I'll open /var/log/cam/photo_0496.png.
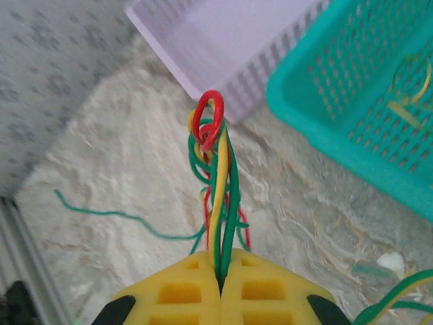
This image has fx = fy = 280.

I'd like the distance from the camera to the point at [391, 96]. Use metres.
It's roughly 0.273 m from the lens.
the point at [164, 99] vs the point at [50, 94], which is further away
I'd go with the point at [50, 94].
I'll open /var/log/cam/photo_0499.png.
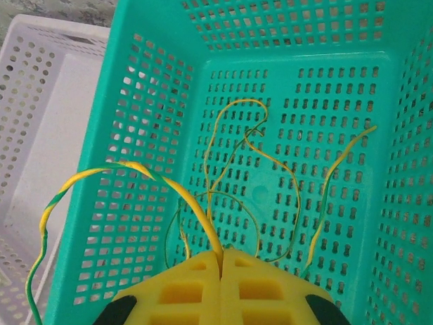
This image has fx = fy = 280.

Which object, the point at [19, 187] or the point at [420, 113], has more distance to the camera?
The more distant is the point at [19, 187].
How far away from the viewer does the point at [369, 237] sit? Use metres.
About 0.214 m from the camera.
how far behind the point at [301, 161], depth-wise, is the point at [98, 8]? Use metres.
Roughly 0.095 m.
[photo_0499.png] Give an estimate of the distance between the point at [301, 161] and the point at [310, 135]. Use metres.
Best guess: 0.026 m.
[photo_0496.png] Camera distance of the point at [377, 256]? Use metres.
Around 0.237 m.
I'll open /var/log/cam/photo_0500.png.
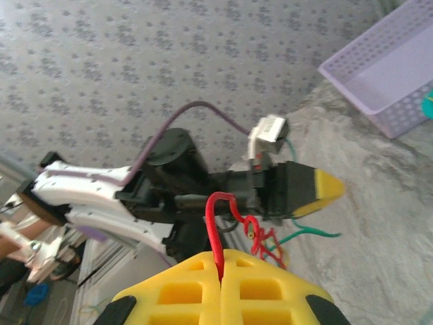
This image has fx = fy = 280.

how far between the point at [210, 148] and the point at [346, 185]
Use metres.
0.414 m
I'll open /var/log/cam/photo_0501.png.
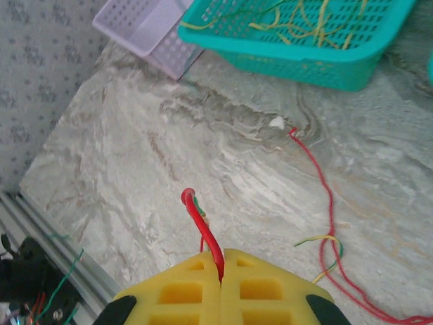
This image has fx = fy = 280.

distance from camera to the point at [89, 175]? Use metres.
Depth: 0.507 m.
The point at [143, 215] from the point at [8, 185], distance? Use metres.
My estimate is 0.466 m.
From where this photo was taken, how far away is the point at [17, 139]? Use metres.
Maybe 0.643 m.
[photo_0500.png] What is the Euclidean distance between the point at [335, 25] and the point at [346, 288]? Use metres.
Estimated: 0.685 m.
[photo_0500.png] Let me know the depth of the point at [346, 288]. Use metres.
That's 0.393 m.
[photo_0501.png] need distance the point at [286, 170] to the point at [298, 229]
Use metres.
About 0.070 m, straight-line.
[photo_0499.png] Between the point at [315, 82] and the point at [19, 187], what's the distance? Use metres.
Roughly 0.476 m.
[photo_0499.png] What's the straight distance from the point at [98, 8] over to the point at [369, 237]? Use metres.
approx 0.394 m
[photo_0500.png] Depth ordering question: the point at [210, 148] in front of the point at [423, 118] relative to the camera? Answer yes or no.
No
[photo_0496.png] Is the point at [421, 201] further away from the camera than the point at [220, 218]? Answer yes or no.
Yes
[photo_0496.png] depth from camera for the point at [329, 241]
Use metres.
I'd say 0.257 m.
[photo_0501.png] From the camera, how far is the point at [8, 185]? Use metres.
It's 0.658 m away.
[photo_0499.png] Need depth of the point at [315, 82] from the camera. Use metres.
Somewhere near 0.254 m.
